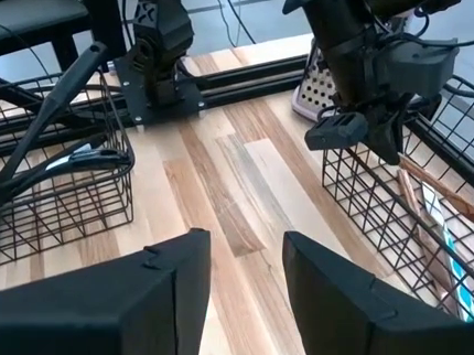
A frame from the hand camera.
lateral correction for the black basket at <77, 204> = Left
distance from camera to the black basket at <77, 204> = 497 mm
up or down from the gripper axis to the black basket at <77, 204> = Down
